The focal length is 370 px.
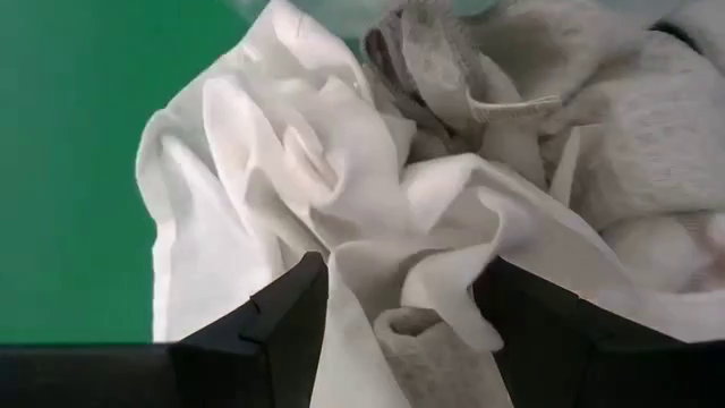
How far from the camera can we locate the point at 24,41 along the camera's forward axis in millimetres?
226

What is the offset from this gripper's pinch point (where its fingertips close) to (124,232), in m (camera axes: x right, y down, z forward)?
(-0.161, -0.003, 0.116)

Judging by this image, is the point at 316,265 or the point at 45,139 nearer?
the point at 316,265

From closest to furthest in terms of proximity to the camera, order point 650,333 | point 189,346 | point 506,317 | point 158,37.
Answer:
point 189,346 → point 650,333 → point 506,317 → point 158,37

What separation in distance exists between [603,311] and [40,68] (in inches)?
12.27

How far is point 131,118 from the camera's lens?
0.224 meters

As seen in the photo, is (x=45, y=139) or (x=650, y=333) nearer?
(x=650, y=333)

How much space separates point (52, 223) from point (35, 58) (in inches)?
4.06

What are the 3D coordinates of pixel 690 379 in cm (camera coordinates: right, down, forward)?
(3.7, 2.0, 4.2)

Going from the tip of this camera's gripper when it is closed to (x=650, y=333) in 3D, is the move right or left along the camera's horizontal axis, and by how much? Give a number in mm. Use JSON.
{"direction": "right", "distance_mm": 37}

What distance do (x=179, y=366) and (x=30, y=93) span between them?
0.931ft

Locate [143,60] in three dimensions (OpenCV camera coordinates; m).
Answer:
(-0.137, -0.090, 0.222)

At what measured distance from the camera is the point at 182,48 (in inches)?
8.69

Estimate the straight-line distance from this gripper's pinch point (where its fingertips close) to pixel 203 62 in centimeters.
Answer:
18.8

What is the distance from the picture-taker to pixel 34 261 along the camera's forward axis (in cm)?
23.0

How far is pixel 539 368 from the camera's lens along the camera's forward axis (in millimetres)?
72

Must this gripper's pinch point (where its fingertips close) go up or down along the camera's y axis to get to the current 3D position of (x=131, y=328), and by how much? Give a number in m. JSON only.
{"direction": "down", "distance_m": 0.057}

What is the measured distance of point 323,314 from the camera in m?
0.093

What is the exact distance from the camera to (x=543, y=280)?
8.2 cm

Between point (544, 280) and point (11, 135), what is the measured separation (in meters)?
0.307

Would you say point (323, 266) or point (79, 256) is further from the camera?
point (79, 256)

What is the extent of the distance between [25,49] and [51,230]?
0.114 metres

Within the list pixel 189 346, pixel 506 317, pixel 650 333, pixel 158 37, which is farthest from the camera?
pixel 158 37

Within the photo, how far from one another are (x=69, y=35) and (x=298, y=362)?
0.264 meters

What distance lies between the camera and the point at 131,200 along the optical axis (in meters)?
0.225

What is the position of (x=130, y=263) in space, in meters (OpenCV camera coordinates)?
(-0.146, 0.035, 0.226)

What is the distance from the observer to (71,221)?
22.8 cm
